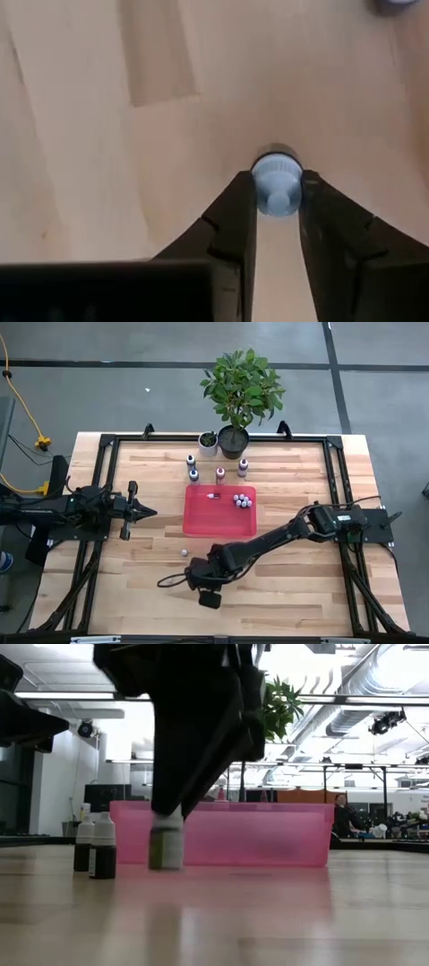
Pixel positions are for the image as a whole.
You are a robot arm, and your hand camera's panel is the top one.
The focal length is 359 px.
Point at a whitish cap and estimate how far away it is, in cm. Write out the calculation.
Position in the image: (275, 187)
Endpoints: (277, 152), (277, 217)
Size in pixels = 217 − 152 = 65 px
Physical size ≈ 2.0 cm
Depth = focal length × physical size ÷ size in pixels = 359 × 2.0 ÷ 65 = 11.0 cm
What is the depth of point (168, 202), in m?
0.16
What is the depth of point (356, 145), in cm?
14.4
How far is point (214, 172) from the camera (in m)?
0.15
